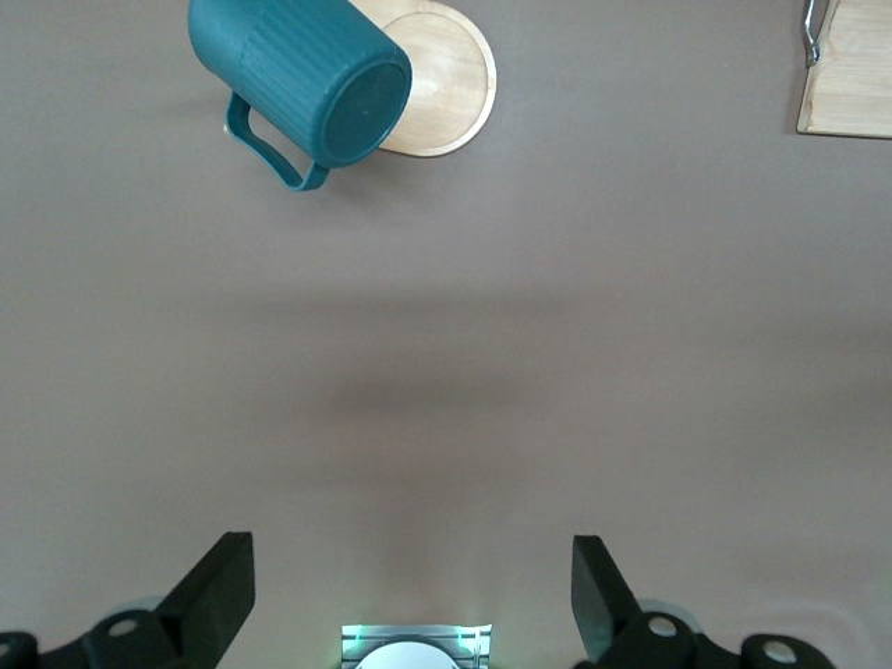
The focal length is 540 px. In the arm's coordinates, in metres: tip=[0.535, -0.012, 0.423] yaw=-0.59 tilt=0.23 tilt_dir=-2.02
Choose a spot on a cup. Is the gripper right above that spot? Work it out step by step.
Cup: pixel (300, 77)
Where the gripper would land: (426, 274)
Offset right in the image ≈ -0.055 m
Offset up in the image ≈ 0.152 m
Image right, in the arm's axes = (cos(yaw), sin(yaw)) = (cos(-0.59), sin(-0.59)) = (0.831, -0.556)
Image up, in the arm's axes = (-sin(yaw), cos(yaw)) = (0.556, 0.831)
Move = offset right × image right + offset up × image up = -0.055 × (0.831, -0.556) + 0.152 × (0.556, 0.831) = (0.039, 0.157) m
Goal = tip + move = (0.535, -0.012) + (0.039, 0.157) = (0.574, 0.145) m
Length of the move = √(0.039² + 0.157²) = 0.162 m
Lined up (within 0.02 m)? 0.162 ≥ 0.02, so no
